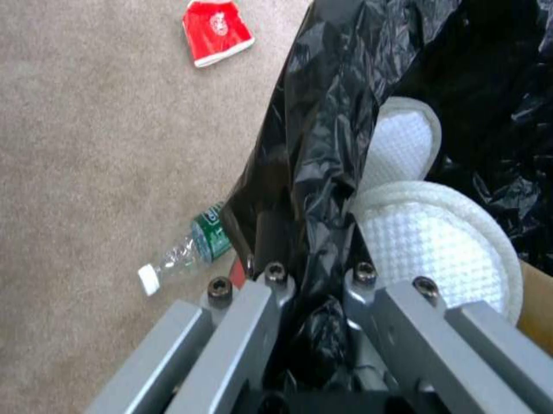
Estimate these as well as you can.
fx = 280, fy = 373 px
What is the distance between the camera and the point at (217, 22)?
0.578 meters.

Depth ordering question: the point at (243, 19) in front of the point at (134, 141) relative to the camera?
No.

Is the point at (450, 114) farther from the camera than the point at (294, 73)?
Yes.

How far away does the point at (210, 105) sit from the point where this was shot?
0.556 meters.

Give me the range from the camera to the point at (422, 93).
0.164 meters.

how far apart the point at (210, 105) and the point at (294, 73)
0.488 meters.

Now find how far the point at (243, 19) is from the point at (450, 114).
0.604 meters.

